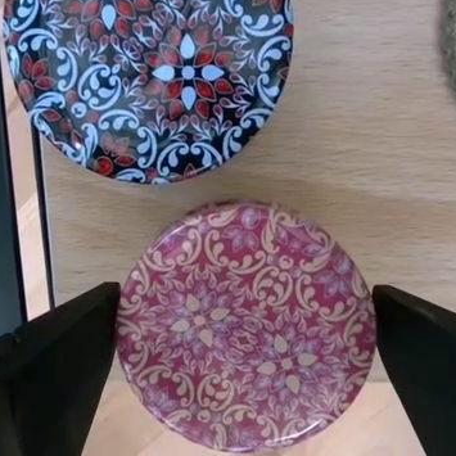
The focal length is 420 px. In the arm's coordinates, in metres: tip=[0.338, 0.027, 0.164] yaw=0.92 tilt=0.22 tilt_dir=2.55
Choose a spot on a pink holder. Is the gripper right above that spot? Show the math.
Pink holder: at (245, 324)
Spot straight below the gripper: (243, 301)
Offset right in the image ≈ -0.001 m
Offset up in the image ≈ 0.000 m
Image right, in the arm's axes = (cos(yaw), sin(yaw)) = (cos(0.92), sin(0.92)) = (0.606, 0.796)
Image up, in the arm's axes = (-sin(yaw), cos(yaw)) = (-0.796, 0.606)
Move = offset right × image right + offset up × image up = -0.001 × (0.606, 0.796) + 0.000 × (-0.796, 0.606) = (-0.001, -0.001) m
Target = tip + move = (0.338, 0.027) + (-0.001, -0.001) = (0.337, 0.026) m
Distance to move = √((-0.001)² + (-0.001)²) = 0.001 m
Lined up (within 0.02 m)? 0.001 < 0.02, so yes
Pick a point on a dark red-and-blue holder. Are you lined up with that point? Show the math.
Dark red-and-blue holder: at (148, 72)
Spot straight below the gripper: (243, 301)
Offset right in the image ≈ -0.022 m
Offset up in the image ≈ 0.054 m
Image right, in the arm's axes = (cos(yaw), sin(yaw)) = (cos(0.92), sin(0.92)) = (0.606, 0.796)
Image up, in the arm's axes = (-sin(yaw), cos(yaw)) = (-0.796, 0.606)
Move = offset right × image right + offset up × image up = -0.022 × (0.606, 0.796) + 0.054 × (-0.796, 0.606) = (-0.056, 0.015) m
Target = tip + move = (0.338, 0.027) + (-0.056, 0.015) = (0.282, 0.042) m
Distance to move = √((-0.056)² + 0.015²) = 0.058 m
Lined up (within 0.02 m)? 0.058 ≥ 0.02, so no
